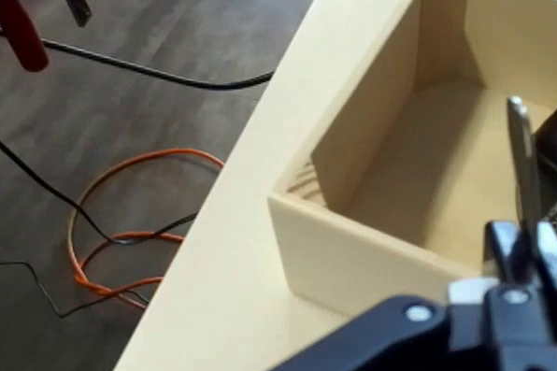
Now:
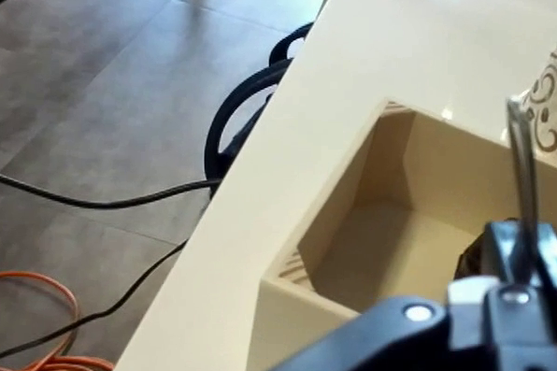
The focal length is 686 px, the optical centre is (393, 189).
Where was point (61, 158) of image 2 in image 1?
[205, 37]
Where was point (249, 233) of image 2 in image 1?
[301, 128]
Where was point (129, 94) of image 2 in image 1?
out of view
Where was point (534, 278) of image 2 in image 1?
on the gripper
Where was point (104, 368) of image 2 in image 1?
hidden
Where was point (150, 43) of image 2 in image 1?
out of view
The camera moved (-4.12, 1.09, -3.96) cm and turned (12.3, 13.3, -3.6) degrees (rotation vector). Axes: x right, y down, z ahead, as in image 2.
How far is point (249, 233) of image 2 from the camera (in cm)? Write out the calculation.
Match in image 1: (301, 128)
Lens distortion: small
Corrected for the turn = (301, 128) rotated by (-12.3, -13.3, 3.6) degrees = (129, 266)
Disparity in x = 129 − 249 = -120 px
Pixels from centre = 129 − 393 = -264 px
Depth = (focal length × move right − pixels from centre × move ahead) ÷ disparity = (686 × (-4.12) − (-264) × (-3.96)) ÷ (-120) = (-2826.32 − 1045.44) ÷ (-120) = -3871.76 ÷ (-120) = 32.3 cm
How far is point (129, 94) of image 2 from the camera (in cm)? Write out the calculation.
Match in image 1: out of view, so can't triangulate
Depth by eye ≈ 165.5 cm
